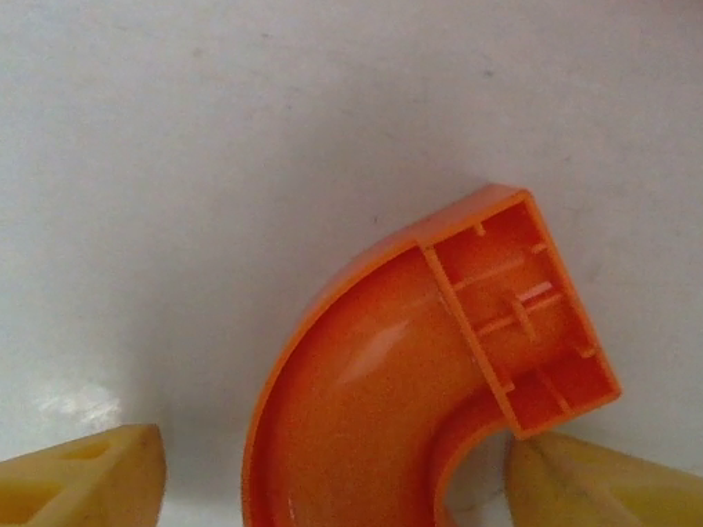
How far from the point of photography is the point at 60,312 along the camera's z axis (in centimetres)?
9.4

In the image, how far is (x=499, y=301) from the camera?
0.246 feet

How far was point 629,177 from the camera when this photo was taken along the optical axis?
86mm

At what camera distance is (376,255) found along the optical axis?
8.1 centimetres

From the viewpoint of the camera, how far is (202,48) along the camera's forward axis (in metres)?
0.085

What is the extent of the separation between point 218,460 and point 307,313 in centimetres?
3.5

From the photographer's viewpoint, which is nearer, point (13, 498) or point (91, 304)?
point (13, 498)

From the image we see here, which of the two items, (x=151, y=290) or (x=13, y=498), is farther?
(x=151, y=290)

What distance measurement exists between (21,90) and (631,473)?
11.0 centimetres

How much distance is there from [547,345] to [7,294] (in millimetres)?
90

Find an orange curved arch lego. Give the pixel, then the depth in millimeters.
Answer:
[373,411], 83 millimeters

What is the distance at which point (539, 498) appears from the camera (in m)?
0.082

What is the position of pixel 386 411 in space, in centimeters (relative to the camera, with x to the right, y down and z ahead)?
(0.5, 2.3, 8.3)

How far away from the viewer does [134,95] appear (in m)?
0.086

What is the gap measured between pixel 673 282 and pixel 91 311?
9.8 cm

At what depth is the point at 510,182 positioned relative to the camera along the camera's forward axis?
3.43 inches

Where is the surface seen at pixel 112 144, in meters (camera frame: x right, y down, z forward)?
(-0.040, -0.020, 0.088)
